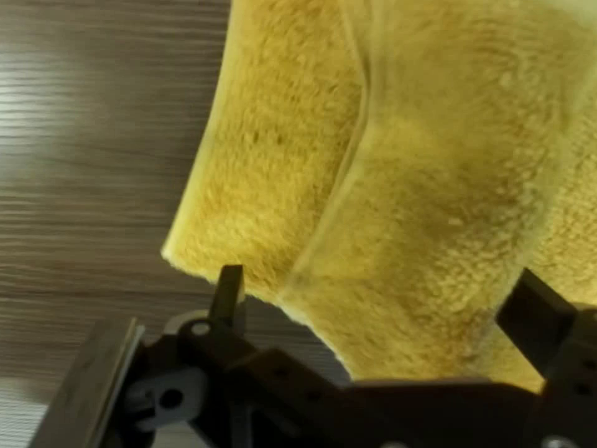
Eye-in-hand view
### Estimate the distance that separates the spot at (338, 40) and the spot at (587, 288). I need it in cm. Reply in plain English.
Measured in 3D, the distance from the spot at (338, 40) to the spot at (587, 288) is 12.1 cm.

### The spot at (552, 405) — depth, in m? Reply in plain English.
The distance from the camera to the spot at (552, 405) is 0.078 m.

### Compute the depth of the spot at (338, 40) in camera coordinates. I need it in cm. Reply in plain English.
Measured from the camera, the spot at (338, 40) is 14.4 cm away.

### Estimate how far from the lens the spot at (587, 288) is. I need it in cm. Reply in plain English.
The camera is separated from the spot at (587, 288) by 16.0 cm.

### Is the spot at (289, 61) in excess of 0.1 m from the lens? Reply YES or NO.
YES

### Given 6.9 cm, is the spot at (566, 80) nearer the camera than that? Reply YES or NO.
NO

